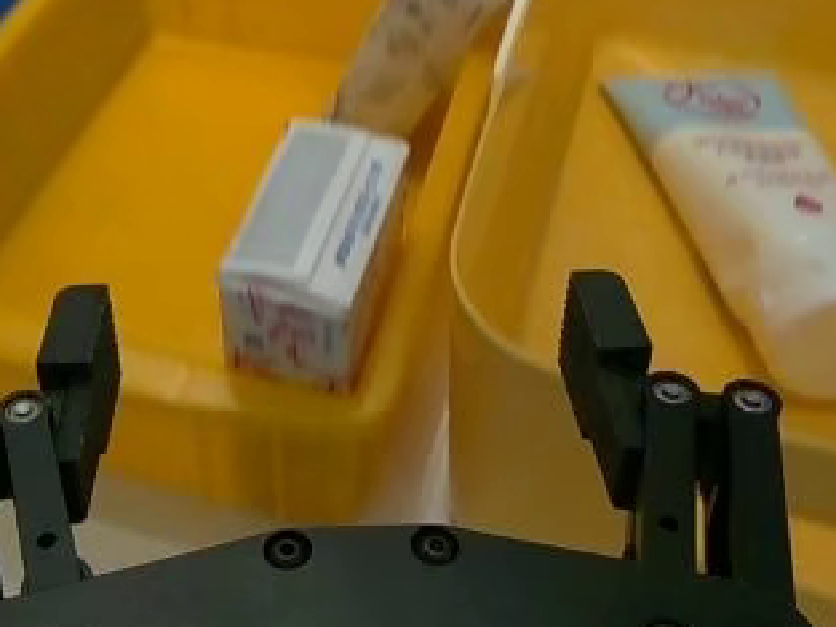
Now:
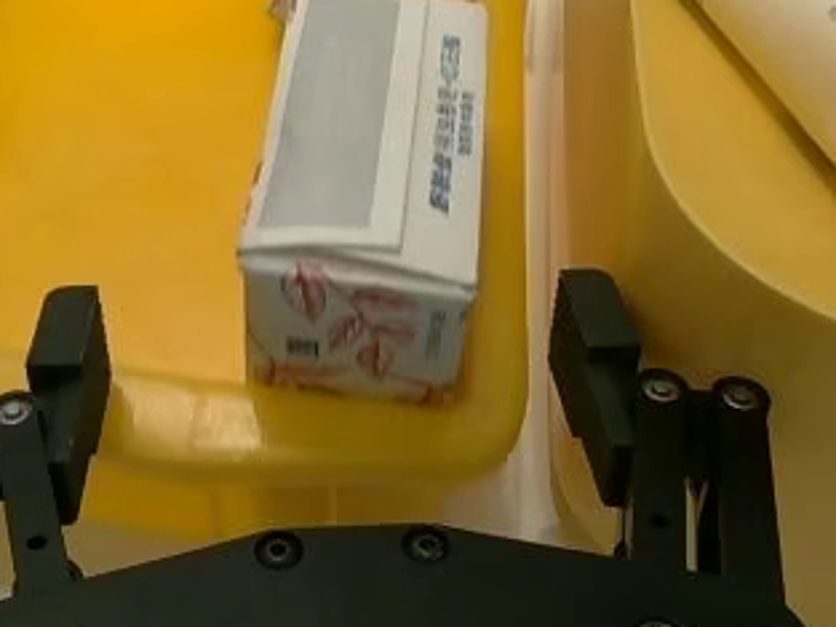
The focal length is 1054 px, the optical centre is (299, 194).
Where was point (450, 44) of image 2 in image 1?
[374, 165]
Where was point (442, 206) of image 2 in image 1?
[341, 262]
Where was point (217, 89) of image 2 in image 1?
hidden
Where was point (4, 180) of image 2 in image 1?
[104, 233]
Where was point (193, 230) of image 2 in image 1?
hidden
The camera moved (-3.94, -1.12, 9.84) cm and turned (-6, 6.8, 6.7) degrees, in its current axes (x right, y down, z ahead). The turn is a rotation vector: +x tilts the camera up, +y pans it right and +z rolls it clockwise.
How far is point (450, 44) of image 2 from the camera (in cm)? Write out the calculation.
Match in image 1: (374, 165)
Lens distortion: small
With the camera's turn undone = (374, 165) rotated by (6, -6.8, -6.7) degrees = (239, 53)
Shift in x = 239 - 450 = -211 px
Pixels from centre = 239 - 299 = -60 px
Depth = (focal length × move right - pixels from centre × move ahead) / shift = (1054 × (-3.94) - (-60) × 9.84) / (-211) = (-4152.76 - (-590.4)) / (-211) = -3562.36 / (-211) = 16.9 cm
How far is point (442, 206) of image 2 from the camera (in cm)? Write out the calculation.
Match in image 1: (341, 262)
Lens distortion: small
With the camera's turn undone = (341, 262) rotated by (6, -6.8, -6.7) degrees = (217, 154)
Shift in x = 217 - 442 = -225 px
Pixels from centre = 217 - 299 = -82 px
Depth = (focal length × move right - pixels from centre × move ahead) / shift = (1054 × (-3.94) - (-82) × 9.84) / (-225) = (-4152.76 - (-806.88)) / (-225) = -3345.88 / (-225) = 14.9 cm
